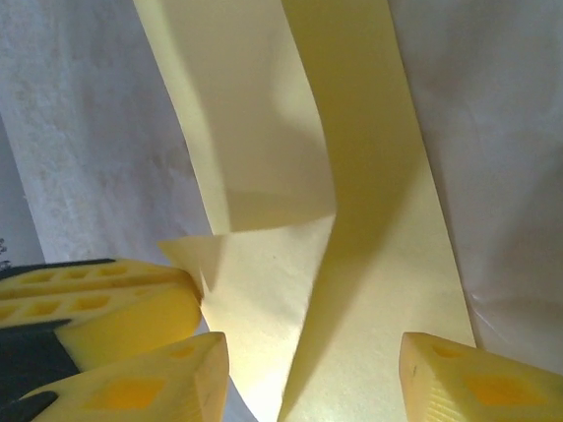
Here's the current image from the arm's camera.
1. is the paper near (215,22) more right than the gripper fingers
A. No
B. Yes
A
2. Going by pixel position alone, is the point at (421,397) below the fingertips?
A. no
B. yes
B
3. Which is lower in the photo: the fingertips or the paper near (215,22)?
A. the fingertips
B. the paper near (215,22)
A
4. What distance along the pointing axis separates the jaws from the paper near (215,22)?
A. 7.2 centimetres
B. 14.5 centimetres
A
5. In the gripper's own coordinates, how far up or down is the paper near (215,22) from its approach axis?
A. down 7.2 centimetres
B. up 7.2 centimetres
B
